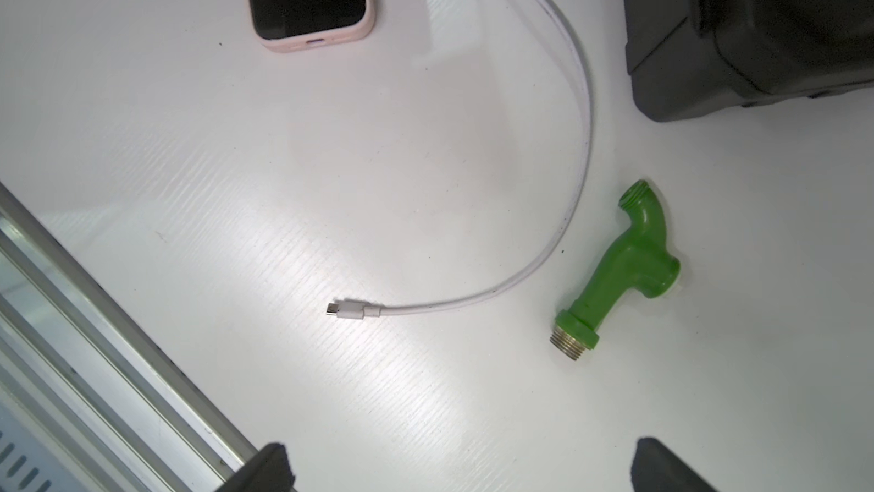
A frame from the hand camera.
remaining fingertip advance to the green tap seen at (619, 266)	13 cm
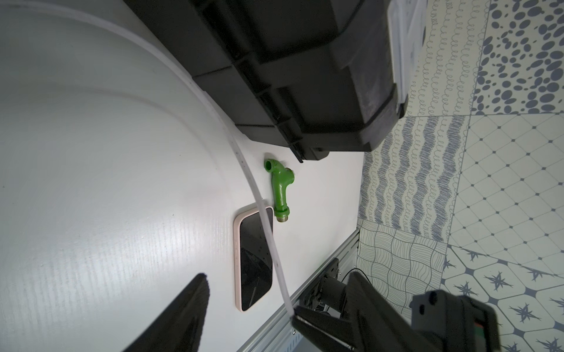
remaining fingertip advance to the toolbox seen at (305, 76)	8 cm
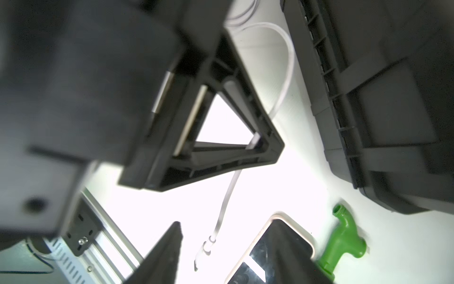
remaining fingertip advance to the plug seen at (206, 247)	10 cm
